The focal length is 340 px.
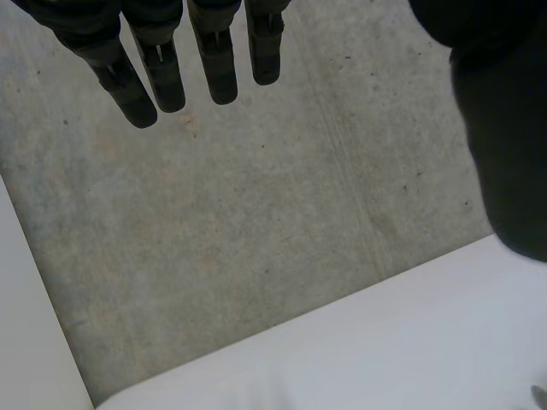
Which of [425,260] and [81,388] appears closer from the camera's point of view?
[81,388]

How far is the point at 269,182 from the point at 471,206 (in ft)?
1.35

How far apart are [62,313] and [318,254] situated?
0.46m

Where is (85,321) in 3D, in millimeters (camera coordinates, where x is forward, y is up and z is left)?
(579, -198, 329)

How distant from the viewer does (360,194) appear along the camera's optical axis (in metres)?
0.64

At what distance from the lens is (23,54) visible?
56.6 centimetres

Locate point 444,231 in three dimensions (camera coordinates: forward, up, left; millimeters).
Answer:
(664, -46, -337)

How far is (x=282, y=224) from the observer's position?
24.52 inches

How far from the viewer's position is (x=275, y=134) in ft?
2.04

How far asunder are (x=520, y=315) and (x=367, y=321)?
194 mm

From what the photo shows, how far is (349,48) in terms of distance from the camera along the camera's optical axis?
639 mm

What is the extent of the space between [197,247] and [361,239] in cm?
30.8

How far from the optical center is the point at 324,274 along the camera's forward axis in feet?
2.08

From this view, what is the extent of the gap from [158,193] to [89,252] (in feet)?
0.51

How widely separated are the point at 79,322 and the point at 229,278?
26.9 cm

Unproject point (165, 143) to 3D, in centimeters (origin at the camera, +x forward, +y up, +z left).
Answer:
(59.5, 11.4, 19.4)

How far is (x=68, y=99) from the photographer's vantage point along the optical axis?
57.6cm

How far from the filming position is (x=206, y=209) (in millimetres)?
605

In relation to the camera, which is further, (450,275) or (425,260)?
(425,260)

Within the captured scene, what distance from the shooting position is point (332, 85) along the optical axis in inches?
24.98
